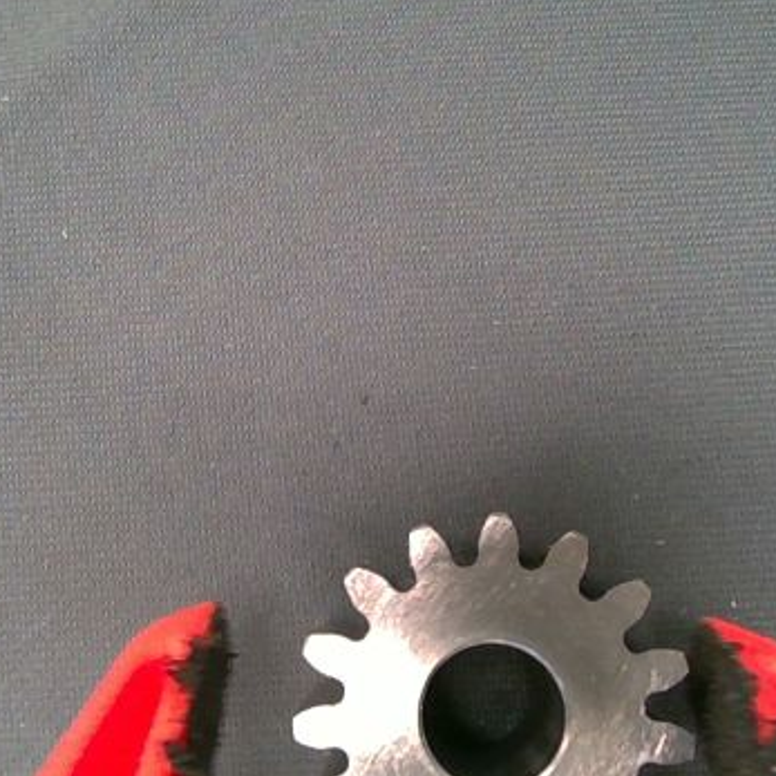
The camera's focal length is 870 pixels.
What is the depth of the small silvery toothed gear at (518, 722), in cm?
8.8
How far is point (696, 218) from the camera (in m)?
0.123
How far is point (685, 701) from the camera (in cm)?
9.3
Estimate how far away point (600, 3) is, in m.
0.128
